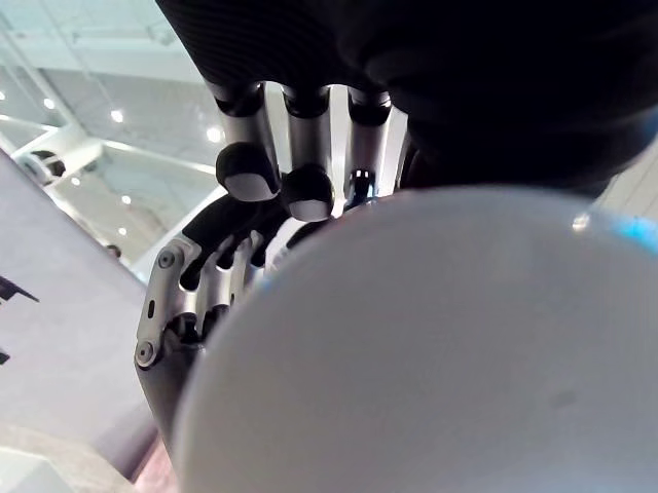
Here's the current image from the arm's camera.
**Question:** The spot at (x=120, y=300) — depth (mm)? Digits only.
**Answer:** 595

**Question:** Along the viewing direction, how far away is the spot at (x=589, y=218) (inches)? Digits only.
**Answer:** 2.3

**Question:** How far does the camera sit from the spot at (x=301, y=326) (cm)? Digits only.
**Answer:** 7.0

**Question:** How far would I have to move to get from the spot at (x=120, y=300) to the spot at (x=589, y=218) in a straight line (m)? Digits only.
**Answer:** 0.716

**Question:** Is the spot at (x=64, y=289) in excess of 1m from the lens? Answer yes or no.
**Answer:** No

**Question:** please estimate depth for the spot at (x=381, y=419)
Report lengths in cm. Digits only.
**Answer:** 6.4

